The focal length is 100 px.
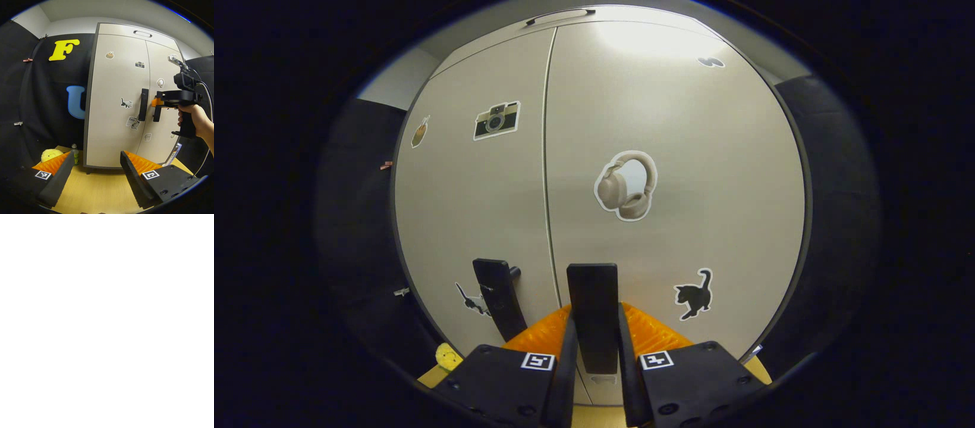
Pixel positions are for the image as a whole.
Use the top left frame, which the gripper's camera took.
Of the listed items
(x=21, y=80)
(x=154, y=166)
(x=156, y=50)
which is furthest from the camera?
(x=21, y=80)

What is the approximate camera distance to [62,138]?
31.63 inches

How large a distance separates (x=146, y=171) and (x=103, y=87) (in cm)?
35.9

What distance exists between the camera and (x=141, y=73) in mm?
382

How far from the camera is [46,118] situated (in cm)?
76.4

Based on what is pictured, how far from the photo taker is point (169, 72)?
38.1 cm

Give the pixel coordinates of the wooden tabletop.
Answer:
(97, 190)

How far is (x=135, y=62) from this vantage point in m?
0.376

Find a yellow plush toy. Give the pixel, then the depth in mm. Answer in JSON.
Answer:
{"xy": [49, 154], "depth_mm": 485}

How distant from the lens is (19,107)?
0.613 m

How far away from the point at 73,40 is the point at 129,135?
1.044 m

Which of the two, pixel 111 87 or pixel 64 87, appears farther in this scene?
pixel 64 87

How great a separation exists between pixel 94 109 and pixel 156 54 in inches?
17.69

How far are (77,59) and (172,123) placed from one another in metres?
0.885

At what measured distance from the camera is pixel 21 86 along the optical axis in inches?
23.88

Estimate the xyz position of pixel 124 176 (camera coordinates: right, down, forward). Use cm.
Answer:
(13.7, 53.4, 47.9)

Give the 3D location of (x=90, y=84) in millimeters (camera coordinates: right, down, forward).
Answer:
(-69, -110, 382)

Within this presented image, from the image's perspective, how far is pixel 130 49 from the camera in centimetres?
36.8

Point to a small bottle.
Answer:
(75, 154)
